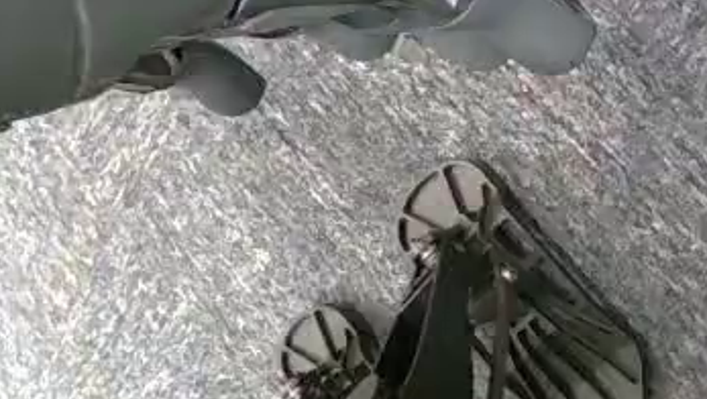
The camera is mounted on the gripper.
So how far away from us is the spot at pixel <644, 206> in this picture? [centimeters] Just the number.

63

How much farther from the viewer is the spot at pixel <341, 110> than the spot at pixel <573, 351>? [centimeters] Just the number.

12

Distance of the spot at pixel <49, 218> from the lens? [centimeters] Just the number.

101

